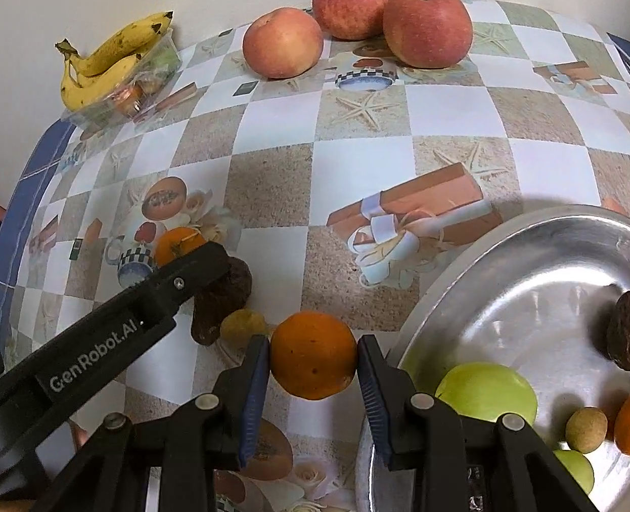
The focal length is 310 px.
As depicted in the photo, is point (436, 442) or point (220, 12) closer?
point (436, 442)

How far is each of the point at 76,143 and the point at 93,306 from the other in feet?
1.045

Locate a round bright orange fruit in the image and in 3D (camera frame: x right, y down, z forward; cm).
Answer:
(314, 354), at (0.0, 3.5, 10.7)

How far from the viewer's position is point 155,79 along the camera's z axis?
0.976 ft

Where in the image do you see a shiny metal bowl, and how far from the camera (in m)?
[539, 281], 0.136 m

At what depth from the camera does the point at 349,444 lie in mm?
140

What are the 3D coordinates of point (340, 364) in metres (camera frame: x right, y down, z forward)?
(0.009, 0.040, 0.109)

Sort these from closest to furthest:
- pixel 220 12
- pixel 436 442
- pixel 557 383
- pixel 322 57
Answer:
pixel 436 442
pixel 557 383
pixel 322 57
pixel 220 12

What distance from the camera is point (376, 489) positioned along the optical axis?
10.3 centimetres

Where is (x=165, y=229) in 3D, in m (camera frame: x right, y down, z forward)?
(-0.119, -0.022, 0.225)

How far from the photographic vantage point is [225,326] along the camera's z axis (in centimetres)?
16.3

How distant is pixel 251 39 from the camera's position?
215mm

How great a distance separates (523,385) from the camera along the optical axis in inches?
4.07

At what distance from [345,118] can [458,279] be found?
0.141 metres

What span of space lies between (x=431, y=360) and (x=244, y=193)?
0.525 feet

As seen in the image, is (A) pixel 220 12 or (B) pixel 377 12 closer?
(B) pixel 377 12

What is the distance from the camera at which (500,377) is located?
10.6 cm

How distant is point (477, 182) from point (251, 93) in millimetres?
206

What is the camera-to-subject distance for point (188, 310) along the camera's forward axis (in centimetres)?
19.4
